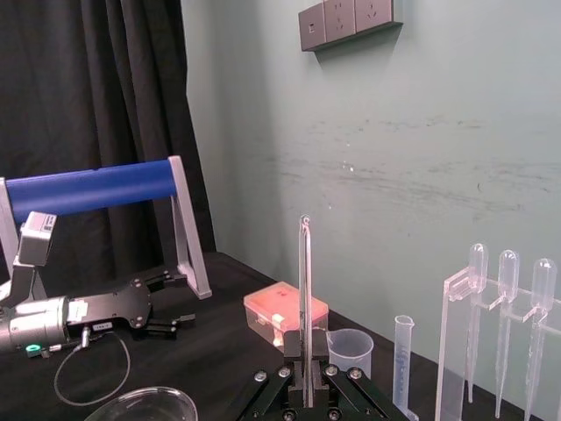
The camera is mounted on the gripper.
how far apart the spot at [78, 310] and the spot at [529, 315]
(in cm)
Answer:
47.3 centimeters.
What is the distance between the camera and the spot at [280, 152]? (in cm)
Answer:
107.4 centimeters.
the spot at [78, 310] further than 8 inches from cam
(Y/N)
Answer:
Y.
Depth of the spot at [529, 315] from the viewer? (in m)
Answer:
0.258 meters.
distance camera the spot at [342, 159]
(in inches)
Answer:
34.3 inches.
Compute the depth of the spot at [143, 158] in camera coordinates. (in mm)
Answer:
1058 millimeters.
